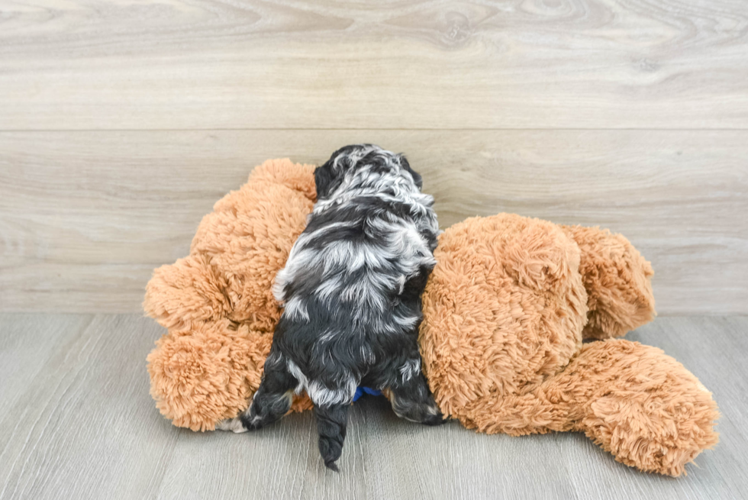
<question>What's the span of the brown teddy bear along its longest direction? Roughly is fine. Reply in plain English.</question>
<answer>About 51 centimetres, I think.</answer>
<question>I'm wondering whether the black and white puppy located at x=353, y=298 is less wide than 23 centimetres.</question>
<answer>yes</answer>
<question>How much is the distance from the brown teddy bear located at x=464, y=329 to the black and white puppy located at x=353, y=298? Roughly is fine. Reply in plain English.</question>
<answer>Just about 11 centimetres.</answer>
